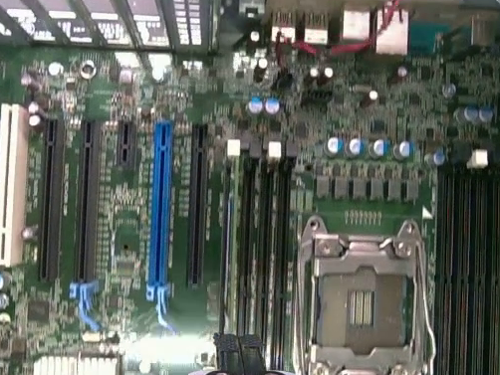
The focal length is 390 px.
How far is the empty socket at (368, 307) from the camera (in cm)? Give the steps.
Physical size ≈ 7.5 cm
Endpoints: (298, 304), (429, 310)
Size in the image = √((429 - 298)² + (310 - 304)²) = 131 px
Distance from the camera = focal length × physical size / size in the image = 390 × 7.5 / 131 = 22.3 cm
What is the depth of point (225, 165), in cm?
22.3
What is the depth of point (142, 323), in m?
0.221
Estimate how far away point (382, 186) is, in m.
0.224
